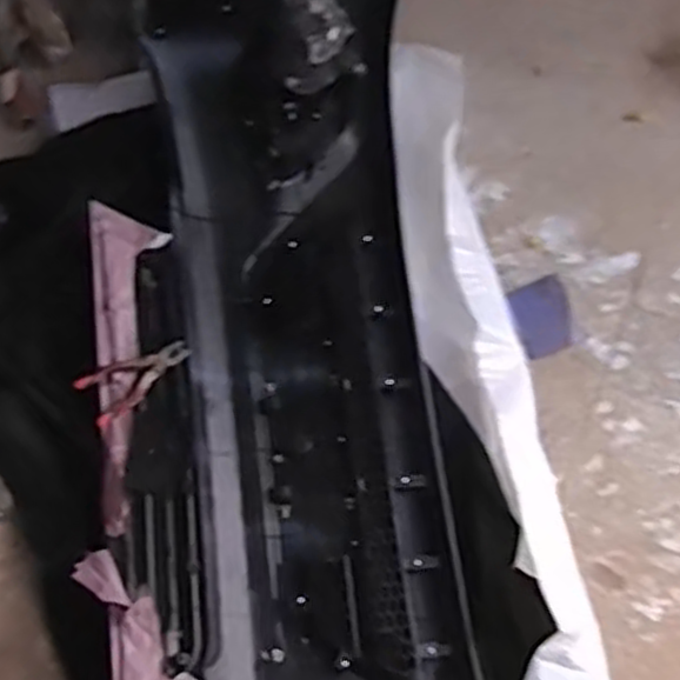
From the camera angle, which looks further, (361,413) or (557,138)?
(557,138)

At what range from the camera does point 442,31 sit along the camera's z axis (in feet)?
6.273

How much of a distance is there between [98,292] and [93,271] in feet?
0.160

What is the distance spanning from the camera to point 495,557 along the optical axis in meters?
1.381

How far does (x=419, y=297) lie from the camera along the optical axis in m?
1.595

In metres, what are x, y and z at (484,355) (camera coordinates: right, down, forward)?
(0.242, 0.031, 1.536)

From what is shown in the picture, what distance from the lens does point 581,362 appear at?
5.231 ft

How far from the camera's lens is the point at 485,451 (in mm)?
1474

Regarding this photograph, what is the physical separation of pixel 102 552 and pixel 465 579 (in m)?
0.571

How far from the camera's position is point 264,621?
1.339 metres

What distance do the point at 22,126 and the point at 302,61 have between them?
0.641 meters

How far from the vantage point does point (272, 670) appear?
131.0 centimetres

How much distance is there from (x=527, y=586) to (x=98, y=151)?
3.634ft

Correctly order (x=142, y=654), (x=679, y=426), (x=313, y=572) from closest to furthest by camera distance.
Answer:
(x=142, y=654)
(x=313, y=572)
(x=679, y=426)

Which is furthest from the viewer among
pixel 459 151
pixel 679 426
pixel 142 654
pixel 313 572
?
pixel 459 151

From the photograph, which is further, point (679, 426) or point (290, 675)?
point (679, 426)

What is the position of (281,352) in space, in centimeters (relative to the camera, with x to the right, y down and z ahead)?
(-10.4, 2.3, 156.0)

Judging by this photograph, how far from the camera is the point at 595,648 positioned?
51.77 inches

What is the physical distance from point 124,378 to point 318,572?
1.510ft

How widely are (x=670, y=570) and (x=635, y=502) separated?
0.393 ft

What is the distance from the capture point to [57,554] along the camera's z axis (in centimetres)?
142.1

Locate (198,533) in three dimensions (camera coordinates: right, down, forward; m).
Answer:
(-0.226, 0.310, 1.365)

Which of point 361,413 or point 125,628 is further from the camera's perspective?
point 361,413
